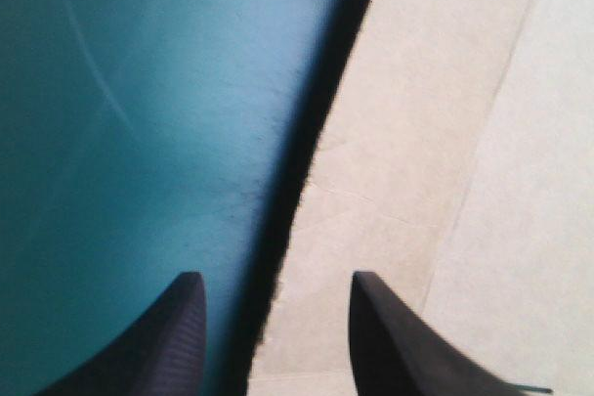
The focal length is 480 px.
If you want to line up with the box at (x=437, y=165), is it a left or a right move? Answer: right
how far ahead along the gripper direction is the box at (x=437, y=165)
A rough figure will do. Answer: 14 centimeters
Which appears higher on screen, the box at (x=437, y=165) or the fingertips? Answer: the box at (x=437, y=165)
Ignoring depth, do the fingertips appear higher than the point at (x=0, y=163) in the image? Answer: no
